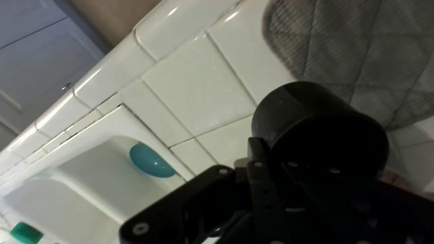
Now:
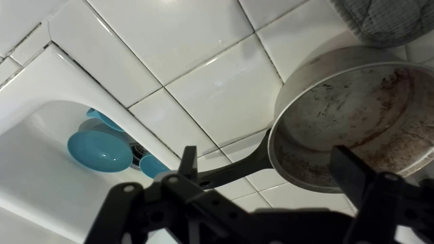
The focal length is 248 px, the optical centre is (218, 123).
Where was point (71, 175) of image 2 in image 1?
[130, 175]
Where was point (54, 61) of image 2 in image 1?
[123, 114]
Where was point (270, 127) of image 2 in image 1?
hidden
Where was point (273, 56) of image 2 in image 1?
hidden
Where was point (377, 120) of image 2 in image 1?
hidden
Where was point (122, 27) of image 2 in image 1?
[167, 99]
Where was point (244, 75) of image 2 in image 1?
hidden
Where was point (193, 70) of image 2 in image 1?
[216, 130]
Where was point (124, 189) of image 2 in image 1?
on the gripper
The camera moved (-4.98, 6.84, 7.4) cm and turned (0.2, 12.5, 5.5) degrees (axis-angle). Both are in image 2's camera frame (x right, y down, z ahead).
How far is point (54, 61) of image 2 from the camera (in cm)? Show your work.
Match in image 1: (123, 114)
Lens distortion: small
With the camera's turn undone = (123, 114) rotated by (-0.2, -12.5, -5.5) degrees = (54, 127)
Parallax in y = 127 − 61 = 66 px
Pixels from centre = 127 − 123 = 4 px
Depth = (focal length × move down − pixels from centre × move ahead) / parallax = (248 × 6.84 − 4 × 7.4) / 66 = (1696.32 − 29.6) / 66 = 1666.72 / 66 = 25.3 cm
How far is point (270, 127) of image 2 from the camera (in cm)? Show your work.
Match in image 1: hidden, so can't triangulate
Depth ≈ 29.9 cm
